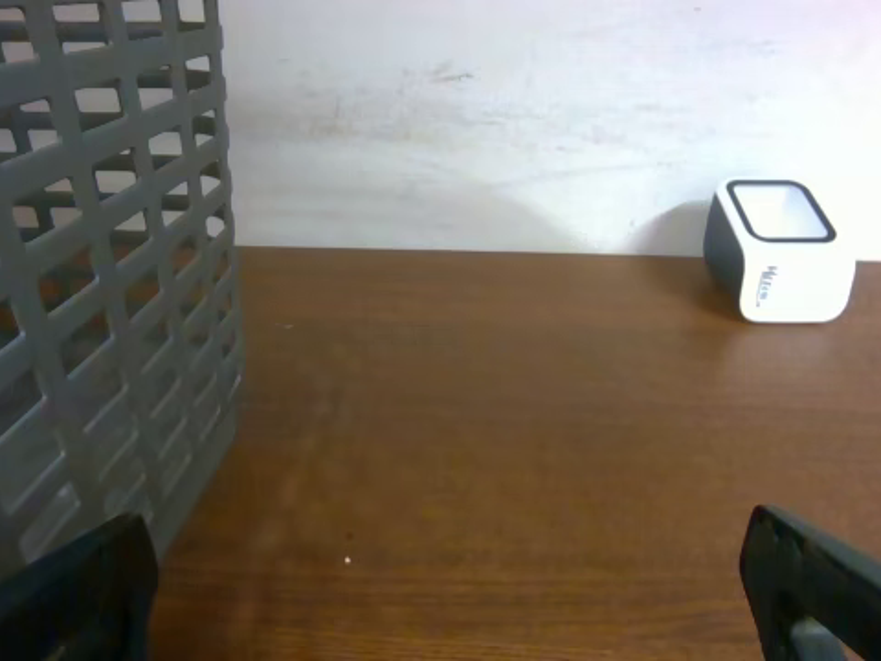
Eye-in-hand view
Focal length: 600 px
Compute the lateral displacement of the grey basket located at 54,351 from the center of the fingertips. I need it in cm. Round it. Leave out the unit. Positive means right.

-12

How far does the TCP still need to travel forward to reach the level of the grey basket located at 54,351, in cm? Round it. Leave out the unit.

9

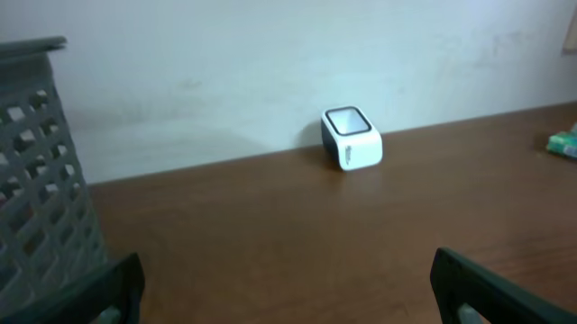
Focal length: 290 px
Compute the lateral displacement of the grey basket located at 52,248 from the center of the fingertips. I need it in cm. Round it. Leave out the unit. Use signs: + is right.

-19

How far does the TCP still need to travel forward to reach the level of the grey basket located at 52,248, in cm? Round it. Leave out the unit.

11

